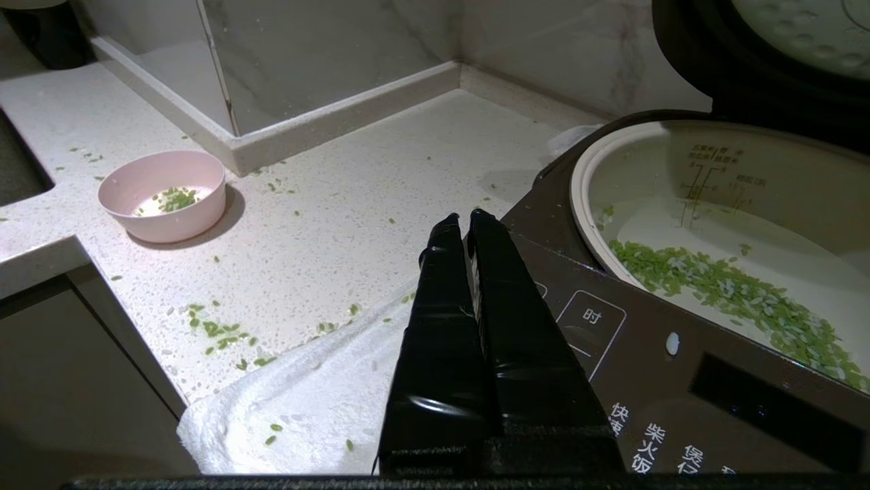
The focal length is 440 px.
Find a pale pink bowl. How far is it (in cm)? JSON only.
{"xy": [170, 221], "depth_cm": 41.6}
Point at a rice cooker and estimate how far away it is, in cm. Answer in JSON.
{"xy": [680, 354], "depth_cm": 13.9}
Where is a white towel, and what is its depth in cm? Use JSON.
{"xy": [306, 395], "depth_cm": 32.6}
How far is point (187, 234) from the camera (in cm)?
44.0
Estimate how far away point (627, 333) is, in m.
0.145
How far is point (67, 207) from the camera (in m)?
0.472
